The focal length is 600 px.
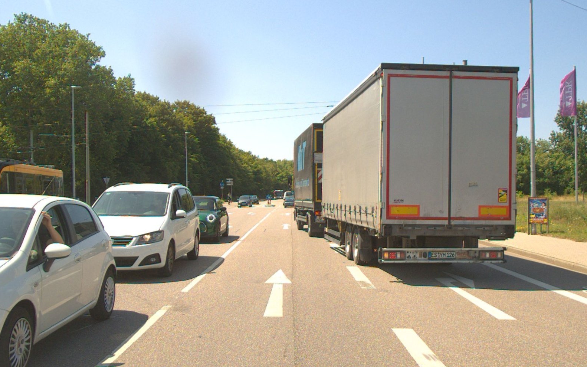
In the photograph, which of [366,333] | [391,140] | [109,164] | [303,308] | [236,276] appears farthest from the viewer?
[109,164]

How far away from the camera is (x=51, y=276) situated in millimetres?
5414

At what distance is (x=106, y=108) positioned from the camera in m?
75.1

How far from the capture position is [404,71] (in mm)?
10305

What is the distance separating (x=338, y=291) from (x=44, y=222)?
5.20 metres

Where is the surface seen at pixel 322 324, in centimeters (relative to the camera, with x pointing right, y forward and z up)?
(35, 726, -164)

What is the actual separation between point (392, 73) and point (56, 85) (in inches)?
2644

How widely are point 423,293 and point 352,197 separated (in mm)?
4121

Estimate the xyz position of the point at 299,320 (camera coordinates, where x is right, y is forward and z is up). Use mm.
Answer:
(71, 7369, -1612)

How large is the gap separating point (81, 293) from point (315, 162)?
13665mm

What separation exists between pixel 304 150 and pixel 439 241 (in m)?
10.9

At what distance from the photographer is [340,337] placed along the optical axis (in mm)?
6643

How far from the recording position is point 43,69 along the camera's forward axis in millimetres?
75155

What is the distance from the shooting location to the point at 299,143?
24.3 meters

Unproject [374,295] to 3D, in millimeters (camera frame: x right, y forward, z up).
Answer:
(1279, 9447, -1689)

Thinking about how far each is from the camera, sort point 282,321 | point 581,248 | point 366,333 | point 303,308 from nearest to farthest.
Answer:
1. point 366,333
2. point 282,321
3. point 303,308
4. point 581,248

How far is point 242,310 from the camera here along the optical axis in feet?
26.4

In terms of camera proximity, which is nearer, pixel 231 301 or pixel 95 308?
pixel 95 308

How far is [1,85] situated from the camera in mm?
70808

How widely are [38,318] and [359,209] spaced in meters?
7.97

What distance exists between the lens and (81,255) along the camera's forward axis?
246 inches

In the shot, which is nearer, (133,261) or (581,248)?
(133,261)
